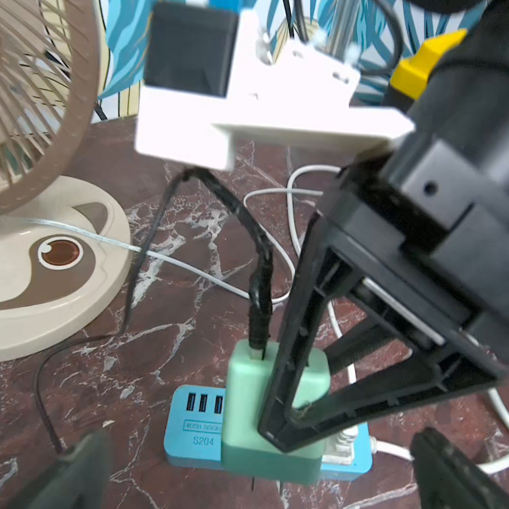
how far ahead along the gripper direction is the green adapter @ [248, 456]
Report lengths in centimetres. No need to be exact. approx. 2 centimetres
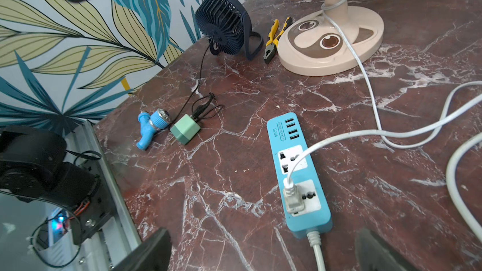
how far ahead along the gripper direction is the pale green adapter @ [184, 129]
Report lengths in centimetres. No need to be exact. approx. 27 centimetres
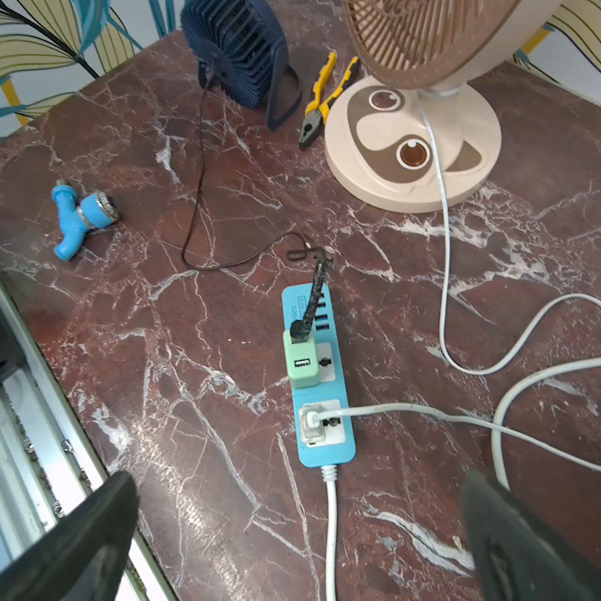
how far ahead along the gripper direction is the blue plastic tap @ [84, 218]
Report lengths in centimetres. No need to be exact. approx. 34 centimetres
